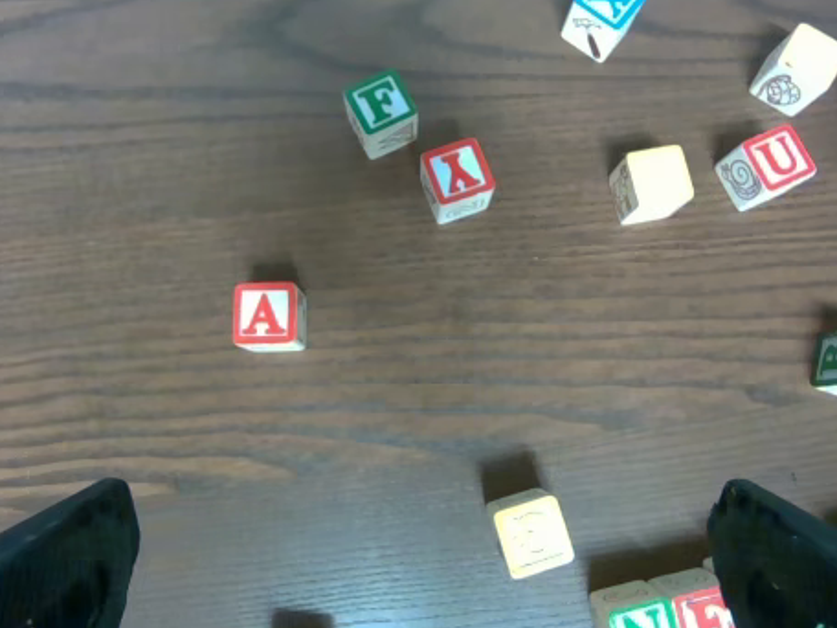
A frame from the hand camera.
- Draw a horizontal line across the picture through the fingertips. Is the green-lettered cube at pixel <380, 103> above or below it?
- above
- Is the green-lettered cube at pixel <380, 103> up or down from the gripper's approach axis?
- up
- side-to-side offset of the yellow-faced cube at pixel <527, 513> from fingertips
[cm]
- right by 5.0 cm
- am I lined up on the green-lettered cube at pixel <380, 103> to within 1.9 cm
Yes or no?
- no
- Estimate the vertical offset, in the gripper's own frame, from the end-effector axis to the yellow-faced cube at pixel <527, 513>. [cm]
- down by 13.3 cm
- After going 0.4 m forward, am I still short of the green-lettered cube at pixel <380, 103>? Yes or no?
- no
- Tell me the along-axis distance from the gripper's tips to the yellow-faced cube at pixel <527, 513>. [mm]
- 132 mm
